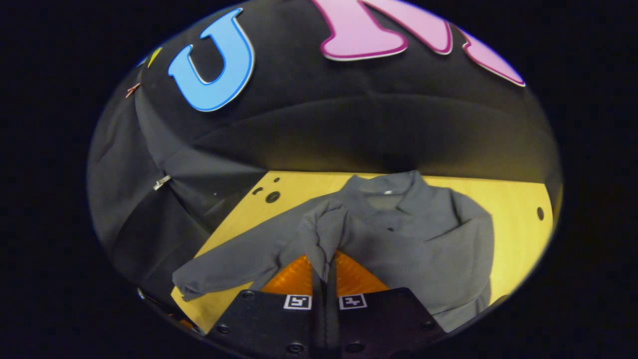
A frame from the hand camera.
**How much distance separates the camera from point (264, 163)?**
22.6 inches

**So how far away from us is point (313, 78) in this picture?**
7.9 inches

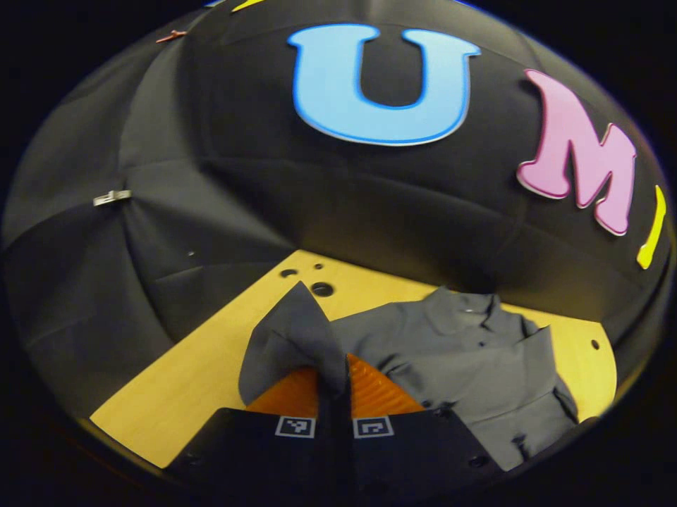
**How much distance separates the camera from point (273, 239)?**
23.6 inches

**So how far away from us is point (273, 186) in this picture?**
18.5 inches

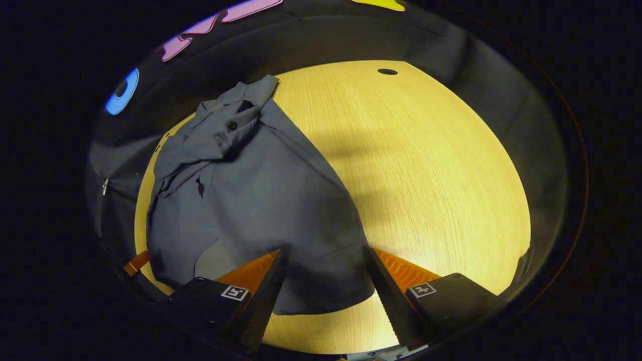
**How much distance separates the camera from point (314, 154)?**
8.2 inches

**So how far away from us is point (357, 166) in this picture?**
7.7 inches

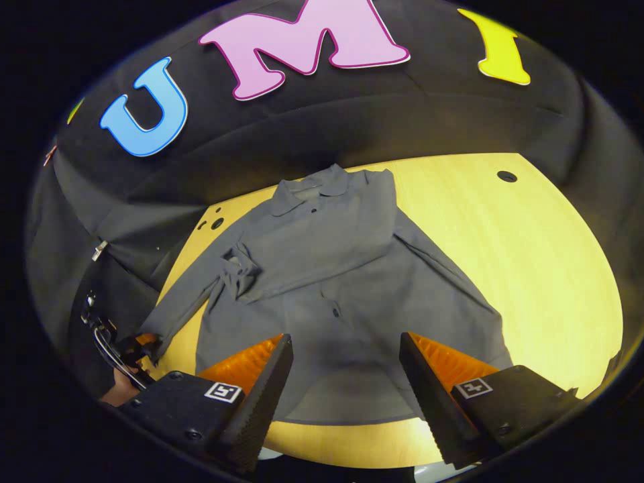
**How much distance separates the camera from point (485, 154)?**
17.2 inches

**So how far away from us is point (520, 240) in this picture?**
10.0 inches

